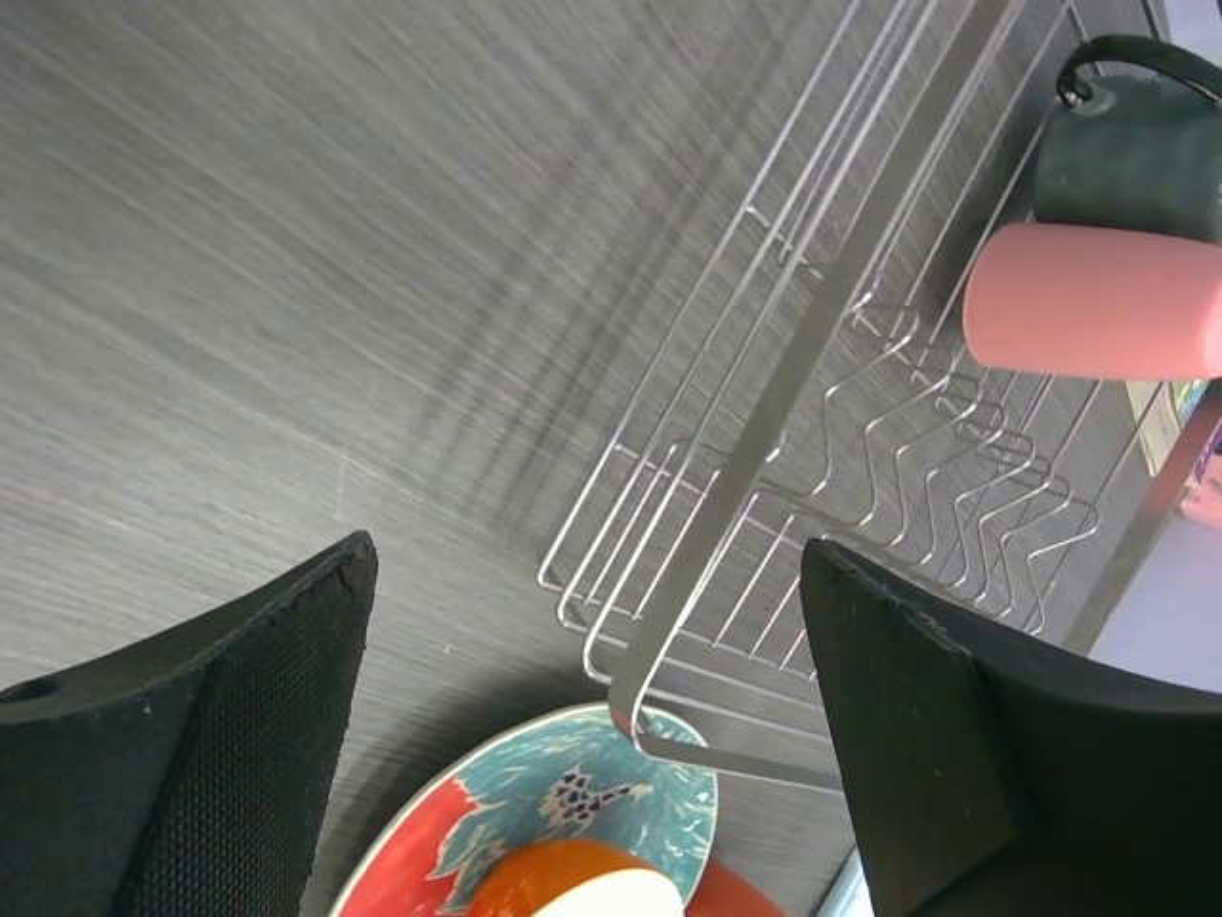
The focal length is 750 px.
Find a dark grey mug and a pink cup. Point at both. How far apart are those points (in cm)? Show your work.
Dark grey mug: pixel (1131, 148), depth ≈ 35.0 cm
Pink cup: pixel (1062, 300), depth ≈ 34.9 cm
Gap in the image plane ≈ 8.0 cm
Depth gap = 35.0 - 34.9 = 0.1 cm
Distance = sqrt(gap in the image plane^2 + depth gap^2) = sqrt(8.0^2 + 0.1^2) = 8.0 cm
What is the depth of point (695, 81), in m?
0.29
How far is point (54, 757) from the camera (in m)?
0.06
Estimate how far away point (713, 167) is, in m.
0.31
